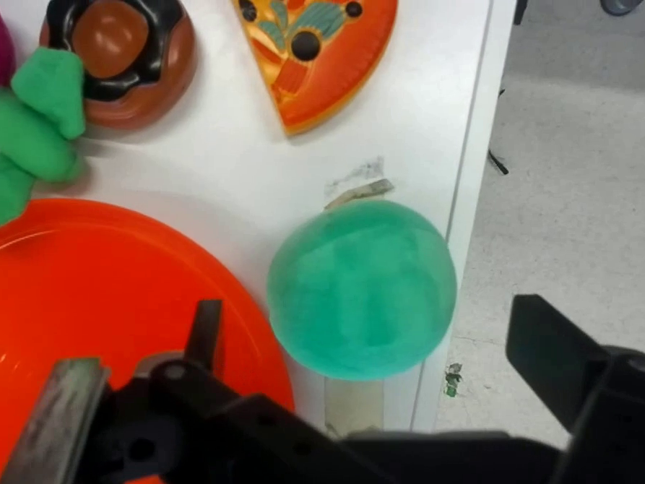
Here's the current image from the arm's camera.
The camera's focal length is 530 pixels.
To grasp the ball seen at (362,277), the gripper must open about 6.5 centimeters.
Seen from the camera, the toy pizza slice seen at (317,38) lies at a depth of 20.2 centimeters.
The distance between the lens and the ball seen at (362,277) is 16.8 centimeters.
